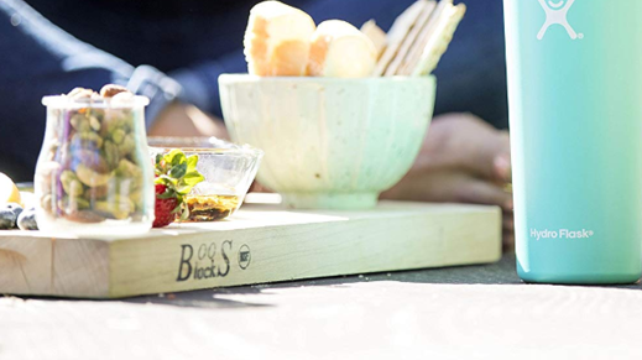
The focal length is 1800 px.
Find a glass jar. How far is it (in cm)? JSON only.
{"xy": [94, 167], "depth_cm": 95.8}
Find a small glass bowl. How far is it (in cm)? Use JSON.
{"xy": [215, 172], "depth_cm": 107.2}
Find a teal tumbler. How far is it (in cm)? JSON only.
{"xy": [579, 95], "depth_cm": 101.9}
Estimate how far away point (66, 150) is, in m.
0.958
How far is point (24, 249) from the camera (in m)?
0.967
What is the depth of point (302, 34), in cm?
117.2
